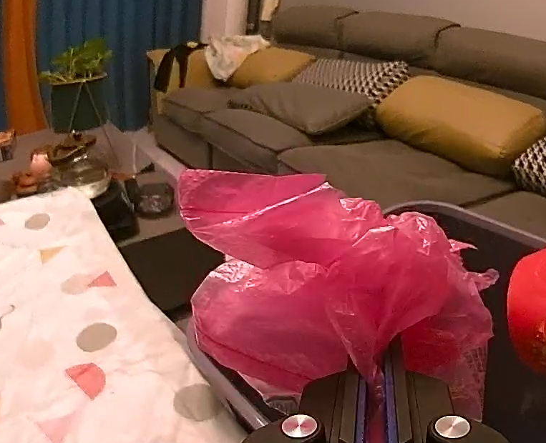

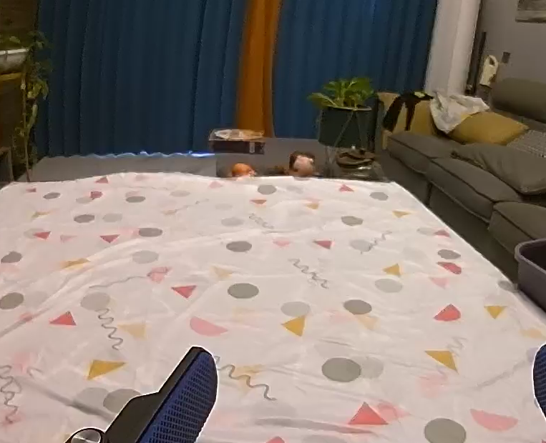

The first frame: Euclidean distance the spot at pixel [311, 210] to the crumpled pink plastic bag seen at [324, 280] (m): 0.02
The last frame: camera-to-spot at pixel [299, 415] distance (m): 0.29
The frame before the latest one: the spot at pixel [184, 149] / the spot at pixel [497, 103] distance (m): 1.59
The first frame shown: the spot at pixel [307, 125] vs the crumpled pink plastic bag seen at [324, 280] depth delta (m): 1.53
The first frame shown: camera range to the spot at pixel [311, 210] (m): 0.11
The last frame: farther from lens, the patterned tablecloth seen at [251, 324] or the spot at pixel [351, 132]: spot at pixel [351, 132]
